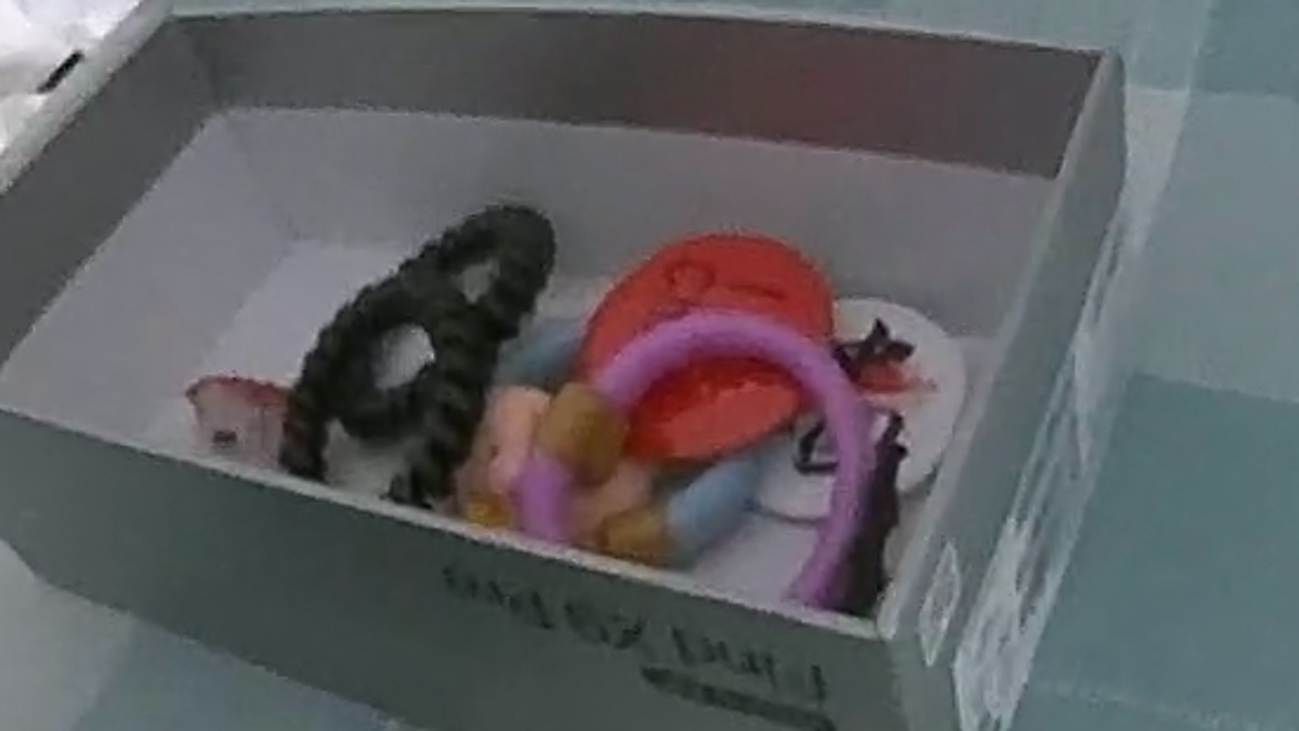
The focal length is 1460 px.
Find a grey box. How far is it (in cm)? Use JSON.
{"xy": [232, 175], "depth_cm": 28.9}
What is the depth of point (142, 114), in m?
0.266
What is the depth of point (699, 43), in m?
0.212
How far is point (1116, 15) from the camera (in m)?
0.273
